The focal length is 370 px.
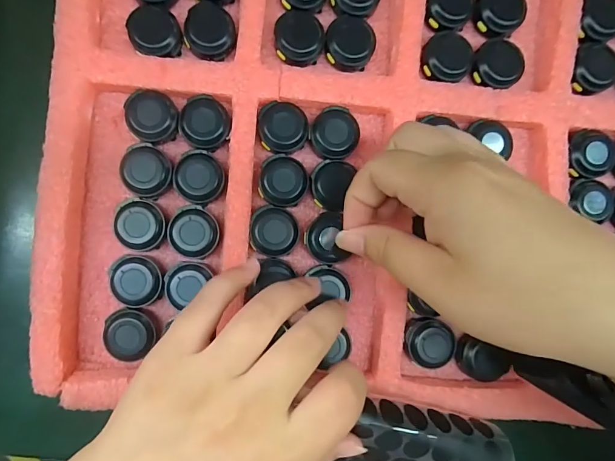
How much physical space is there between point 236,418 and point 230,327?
0.04 meters

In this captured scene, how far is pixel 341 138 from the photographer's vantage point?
22.5 centimetres

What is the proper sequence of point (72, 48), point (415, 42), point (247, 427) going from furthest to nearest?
point (415, 42) > point (72, 48) > point (247, 427)

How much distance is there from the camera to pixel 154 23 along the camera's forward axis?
0.21 meters

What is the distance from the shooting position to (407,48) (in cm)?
23.2

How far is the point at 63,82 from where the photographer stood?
0.20 metres

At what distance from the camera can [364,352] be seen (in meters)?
0.23

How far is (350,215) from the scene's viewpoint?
0.19 metres

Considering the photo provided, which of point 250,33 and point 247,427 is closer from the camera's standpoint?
point 247,427

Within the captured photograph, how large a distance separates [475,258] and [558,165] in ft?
0.48

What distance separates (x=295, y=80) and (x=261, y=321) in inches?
5.67

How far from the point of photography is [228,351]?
0.499 feet

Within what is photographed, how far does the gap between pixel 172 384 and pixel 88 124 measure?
0.16 metres

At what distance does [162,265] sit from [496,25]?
251 millimetres

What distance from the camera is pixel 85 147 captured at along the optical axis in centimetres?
20.8

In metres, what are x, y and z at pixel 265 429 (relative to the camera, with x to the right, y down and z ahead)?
(-0.017, 0.077, 0.140)

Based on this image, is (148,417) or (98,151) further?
(98,151)

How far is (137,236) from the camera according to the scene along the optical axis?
0.20 meters

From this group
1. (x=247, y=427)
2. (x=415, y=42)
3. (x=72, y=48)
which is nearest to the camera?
(x=247, y=427)

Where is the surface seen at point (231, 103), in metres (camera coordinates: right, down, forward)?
(-0.045, -0.075, 0.218)

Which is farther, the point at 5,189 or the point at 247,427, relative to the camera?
the point at 5,189

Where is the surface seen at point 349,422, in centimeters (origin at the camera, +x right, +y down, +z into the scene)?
(1.6, 7.9, 15.1)

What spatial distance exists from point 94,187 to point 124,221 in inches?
1.26
